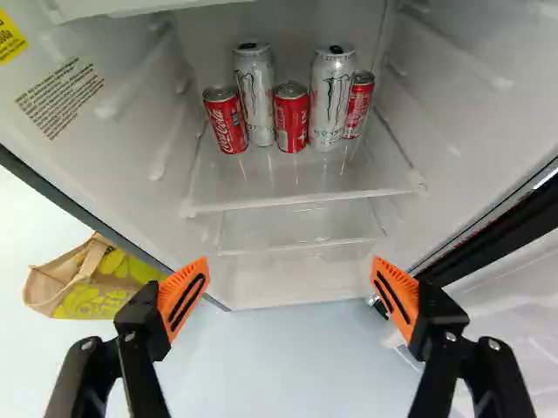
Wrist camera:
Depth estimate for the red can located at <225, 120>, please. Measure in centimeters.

34.2 cm

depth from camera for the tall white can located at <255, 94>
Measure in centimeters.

32.6 cm

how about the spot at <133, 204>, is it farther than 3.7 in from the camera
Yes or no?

yes

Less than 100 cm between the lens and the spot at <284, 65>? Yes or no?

yes

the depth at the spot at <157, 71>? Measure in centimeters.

28.5 cm

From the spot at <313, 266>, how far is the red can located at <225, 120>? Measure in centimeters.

49.4 cm

